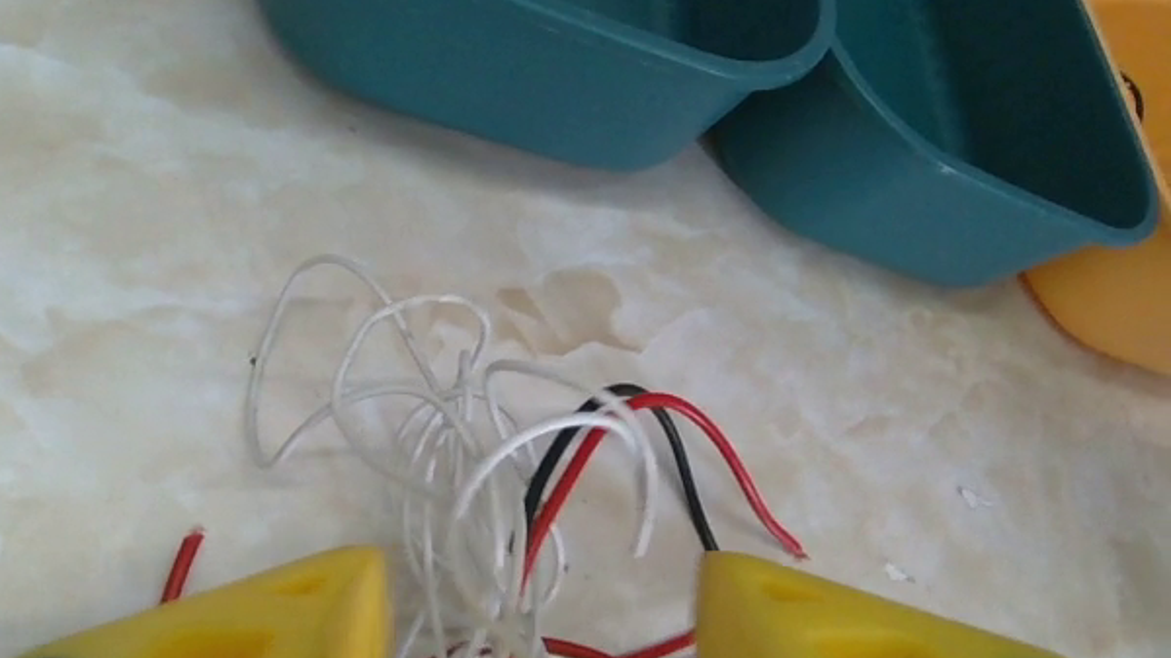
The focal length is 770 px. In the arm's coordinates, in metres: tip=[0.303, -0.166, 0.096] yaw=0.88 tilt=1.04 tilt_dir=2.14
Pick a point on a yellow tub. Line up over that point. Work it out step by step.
Yellow tub: pixel (1109, 295)
Spot straight below the gripper: (351, 647)
Error right in the image ≈ 0.277 m
Error up in the image ≈ 0.138 m
Image right, in the arm's axes = (cos(yaw), sin(yaw)) = (cos(0.88), sin(0.88)) = (0.637, 0.771)
Image up, in the arm's axes = (-sin(yaw), cos(yaw)) = (-0.771, 0.637)
Move = error right × image right + error up × image up = 0.277 × (0.637, 0.771) + 0.138 × (-0.771, 0.637) = (0.070, 0.301) m
Target = tip + move = (0.303, -0.166) + (0.070, 0.301) = (0.373, 0.135) m
Distance to move = √(0.070² + 0.301²) = 0.309 m
Already lined up (within 0.02 m)? 0.309 ≥ 0.02, so no
